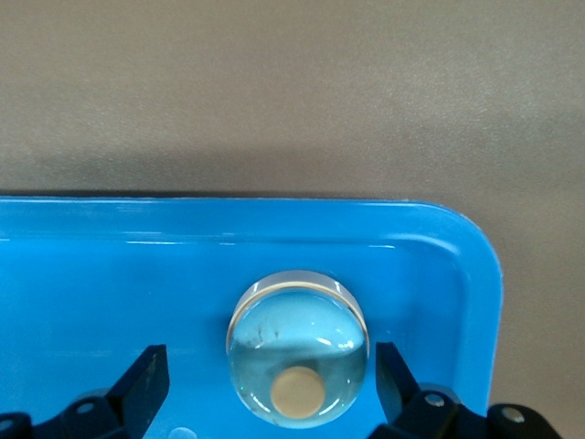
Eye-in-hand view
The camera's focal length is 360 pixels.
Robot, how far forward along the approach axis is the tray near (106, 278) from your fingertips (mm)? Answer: roughly 6 millimeters
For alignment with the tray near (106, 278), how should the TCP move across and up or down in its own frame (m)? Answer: left: 0.078 meters, up: 0.032 meters
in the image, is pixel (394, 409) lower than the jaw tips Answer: yes
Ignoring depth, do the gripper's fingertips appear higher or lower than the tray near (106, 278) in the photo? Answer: lower
